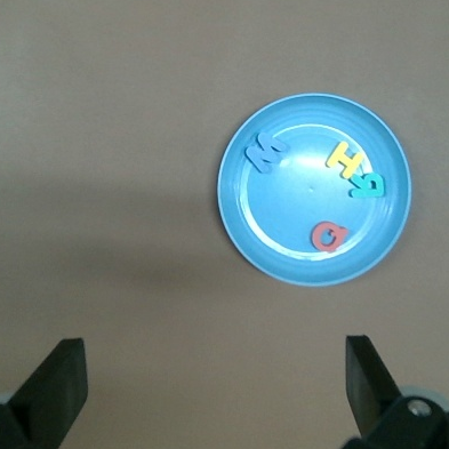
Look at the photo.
The sideways correction needed to align the end effector with the flat uppercase letters seen at column 370, row 186 is 15 centimetres to the right.
The along-axis distance from the fingertips to the flat uppercase letters seen at column 370, row 186 works out to 31 centimetres.
In the gripper's own frame, the flat uppercase letters seen at column 370, row 186's up/down displacement from the approach line is 2 centimetres up.
